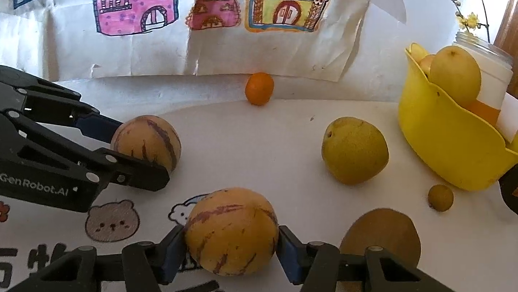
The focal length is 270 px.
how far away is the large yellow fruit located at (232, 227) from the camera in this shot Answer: 114 mm.
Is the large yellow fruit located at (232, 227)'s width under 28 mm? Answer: Nope.
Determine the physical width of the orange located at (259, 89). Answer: 27 mm.
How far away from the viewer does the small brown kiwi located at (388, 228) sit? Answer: 139 mm.
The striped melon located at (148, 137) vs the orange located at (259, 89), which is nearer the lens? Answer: The striped melon.
